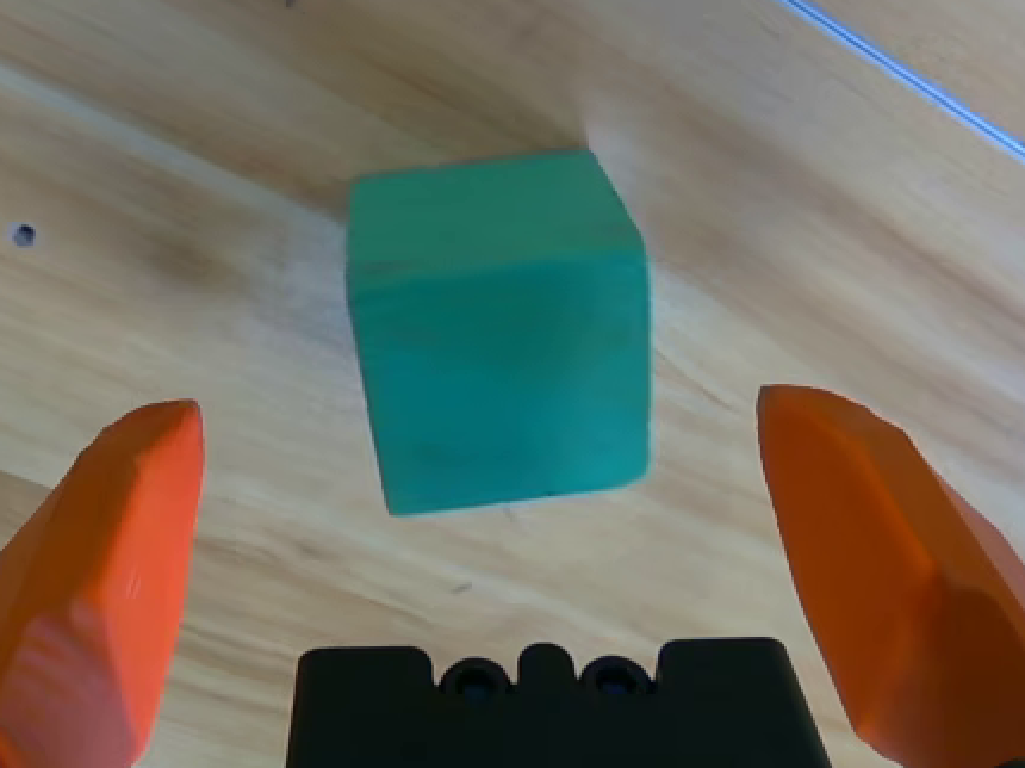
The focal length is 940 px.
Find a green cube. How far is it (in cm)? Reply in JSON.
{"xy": [499, 275], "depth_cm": 12.3}
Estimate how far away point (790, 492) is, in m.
0.129
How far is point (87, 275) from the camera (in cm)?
16.3
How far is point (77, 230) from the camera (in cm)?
15.9
